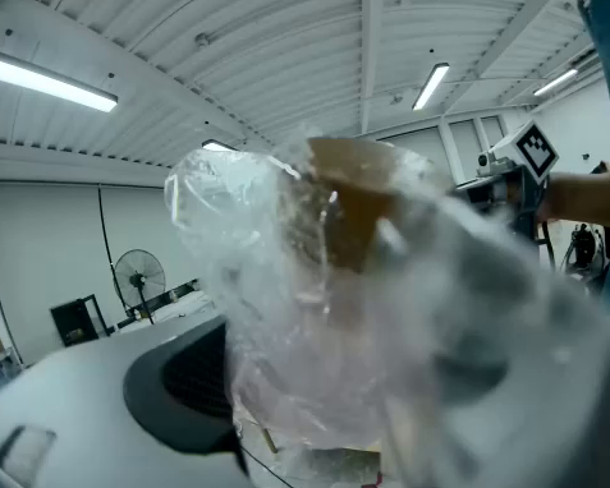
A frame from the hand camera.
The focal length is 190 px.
Relative to the camera, point column 157, row 217 sits at a depth of 3.3 m.
The range from the camera to point column 316, row 86 is 2.0 m.
Measured point to point, point column 270, row 69 and point column 492, row 137 are 5.5 m apart.
The depth at point column 453, row 169 is 3.5 m.
When point column 475, row 109 and point column 270, row 69 are compared by distance to the camera, the closer is point column 270, row 69.
As the crow flies, point column 475, row 109 to point column 316, row 86 is 4.4 m.
The estimated depth of point column 292, row 56 from the camera is 1.4 m.
